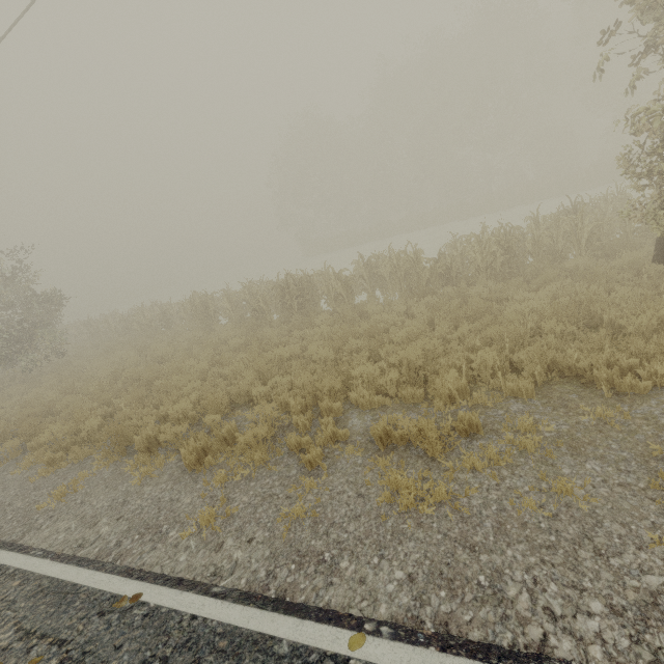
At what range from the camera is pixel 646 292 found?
20.9 ft

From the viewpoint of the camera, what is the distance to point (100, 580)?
3857 mm

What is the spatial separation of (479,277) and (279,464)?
8163 mm

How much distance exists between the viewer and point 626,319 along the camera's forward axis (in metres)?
5.53

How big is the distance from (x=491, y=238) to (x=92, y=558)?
10.9 meters

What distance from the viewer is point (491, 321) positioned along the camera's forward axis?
751 cm

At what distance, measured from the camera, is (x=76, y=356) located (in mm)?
18672

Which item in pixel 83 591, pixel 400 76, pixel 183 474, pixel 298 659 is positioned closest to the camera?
pixel 298 659

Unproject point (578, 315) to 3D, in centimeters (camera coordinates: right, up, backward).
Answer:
(473, 31, -638)

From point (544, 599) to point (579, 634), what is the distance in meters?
0.28

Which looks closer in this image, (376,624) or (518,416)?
(376,624)

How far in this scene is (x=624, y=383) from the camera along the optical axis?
4.52 m

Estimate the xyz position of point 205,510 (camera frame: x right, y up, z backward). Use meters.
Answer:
(-1.68, -2.38, -4.41)

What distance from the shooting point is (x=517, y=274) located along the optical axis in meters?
9.90

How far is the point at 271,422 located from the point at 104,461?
390 cm

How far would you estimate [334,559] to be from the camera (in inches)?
135

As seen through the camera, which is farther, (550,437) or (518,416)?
(518,416)

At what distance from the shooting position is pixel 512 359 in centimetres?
607

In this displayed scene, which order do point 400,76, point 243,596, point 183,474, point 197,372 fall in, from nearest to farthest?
1. point 243,596
2. point 183,474
3. point 197,372
4. point 400,76

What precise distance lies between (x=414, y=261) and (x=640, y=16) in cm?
684

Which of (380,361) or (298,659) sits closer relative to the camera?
(298,659)
